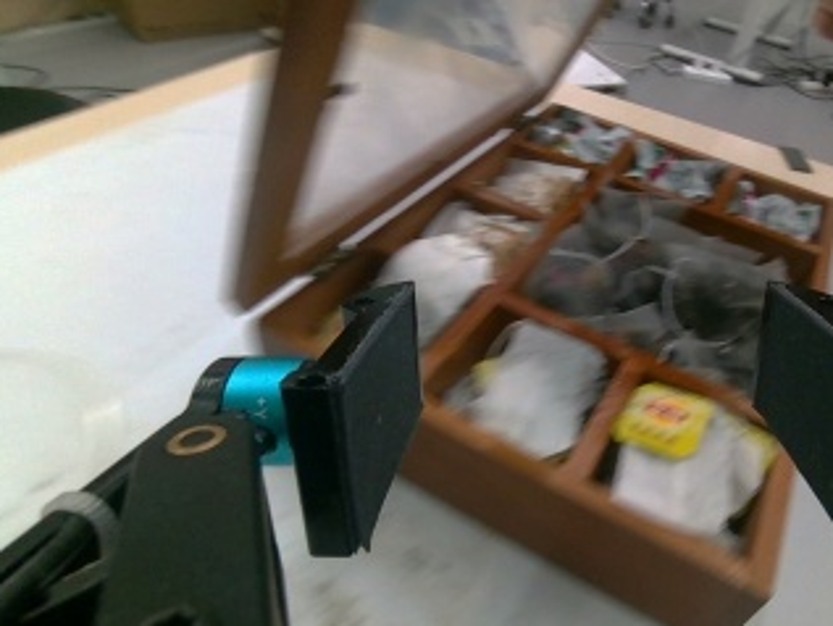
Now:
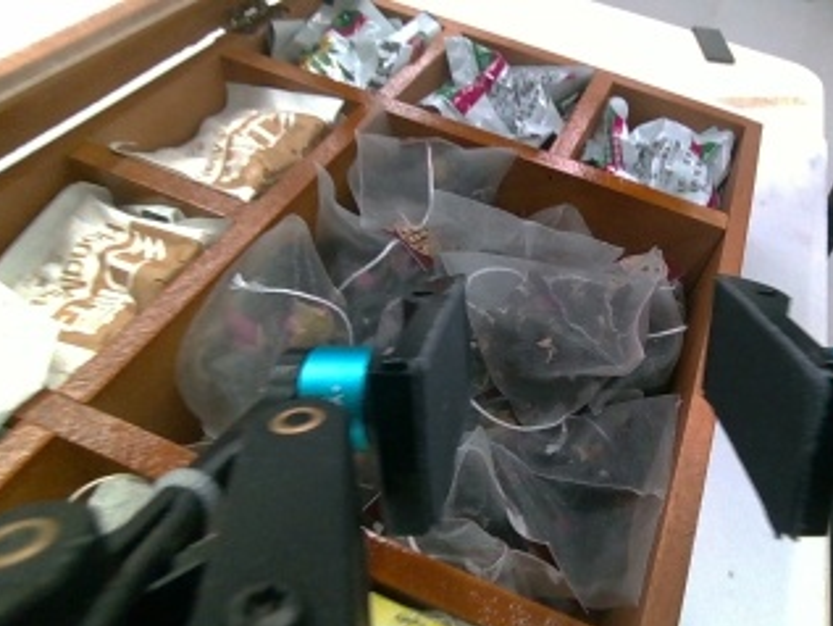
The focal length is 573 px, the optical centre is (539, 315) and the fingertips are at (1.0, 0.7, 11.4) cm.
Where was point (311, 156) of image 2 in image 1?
[575, 197]
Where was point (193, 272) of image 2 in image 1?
[527, 246]
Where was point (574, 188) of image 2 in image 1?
[723, 226]
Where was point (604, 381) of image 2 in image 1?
[751, 324]
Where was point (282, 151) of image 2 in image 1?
[555, 194]
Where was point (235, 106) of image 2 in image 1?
[516, 170]
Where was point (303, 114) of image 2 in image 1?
[563, 176]
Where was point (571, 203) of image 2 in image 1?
[721, 236]
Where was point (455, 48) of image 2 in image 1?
[642, 147]
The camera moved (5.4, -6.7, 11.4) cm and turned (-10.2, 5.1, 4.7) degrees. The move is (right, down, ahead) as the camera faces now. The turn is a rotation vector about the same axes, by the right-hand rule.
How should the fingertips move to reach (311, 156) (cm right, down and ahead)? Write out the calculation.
Same point in image 1: (575, 197)
Lens distortion: small
Corrected for the turn = (575, 197) rotated by (10.2, -5.1, -4.7) degrees = (510, 85)
Disparity in x = 510 - 311 = 199 px
Pixels from centre = 510 - 539 = -29 px
Depth = (focal length * move right - pixels from centre * move ahead) / disparity = (573 * 5.4 - (-29) * 11.4) / 199 = (3094.2 - (-330.6)) / 199 = 3424.8 / 199 = 17.2 cm
Right of the camera = (x - centre x) * depth / focal length = (311 - 539) * 17.2 / 573 = -6.8 cm
Down from the camera = (y - centre y) * depth / focal length = (156 - 315) * 17.2 / 573 = -4.8 cm
Offset = (right, down, depth) - fingertips = (-6.8, -4.8, 17.2) - (1.0, 0.7, 11.4) = (-7.8, -5.5, 5.8) cm
If I closed now, would that point be between the fingertips? no
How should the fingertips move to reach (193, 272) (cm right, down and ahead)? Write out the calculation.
Same point in image 1: (527, 246)
Lens distortion: small
Corrected for the turn = (527, 246) rotated by (10.2, -5.1, -4.7) degrees = (464, 142)
Disparity in x = 464 - 193 = 271 px
Pixels from centre = 464 - 539 = -75 px
Depth = (focal length * move right - pixels from centre * move ahead) / disparity = (573 * 5.4 - (-75) * 11.4) / 271 = (3094.2 - (-855)) / 271 = 3949.2 / 271 = 14.6 cm
Right of the camera = (x - centre x) * depth / focal length = (193 - 539) * 14.6 / 573 = -8.8 cm
Down from the camera = (y - centre y) * depth / focal length = (272 - 315) * 14.6 / 573 = -1.1 cm
Offset = (right, down, depth) - fingertips = (-8.8, -1.1, 14.6) - (1.0, 0.7, 11.4) = (-9.8, -1.8, 3.2) cm
If I closed now, would that point be between the fingertips? no
